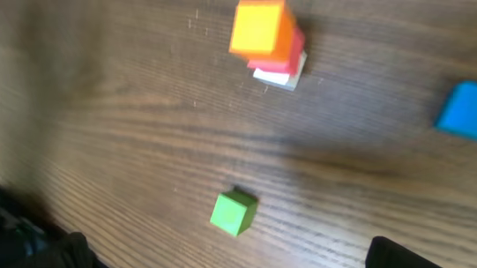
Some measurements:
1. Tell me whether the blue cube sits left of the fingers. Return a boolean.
False
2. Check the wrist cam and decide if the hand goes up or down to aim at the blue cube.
up
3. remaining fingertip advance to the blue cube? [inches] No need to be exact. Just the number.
3
